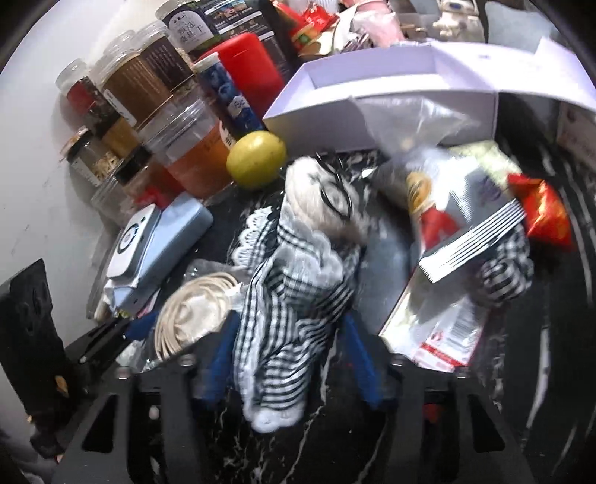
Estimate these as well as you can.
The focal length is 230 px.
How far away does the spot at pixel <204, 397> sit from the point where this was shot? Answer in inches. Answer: 2.4 in.
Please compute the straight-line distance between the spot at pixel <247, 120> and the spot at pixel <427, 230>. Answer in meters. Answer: 0.261 m.
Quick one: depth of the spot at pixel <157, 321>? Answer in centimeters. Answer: 16.3 cm.
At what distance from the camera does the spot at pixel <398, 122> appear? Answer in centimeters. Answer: 11.3 cm.
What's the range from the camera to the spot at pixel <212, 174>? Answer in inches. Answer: 8.7 in.
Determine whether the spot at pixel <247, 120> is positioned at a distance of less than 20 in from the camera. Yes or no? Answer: Yes.
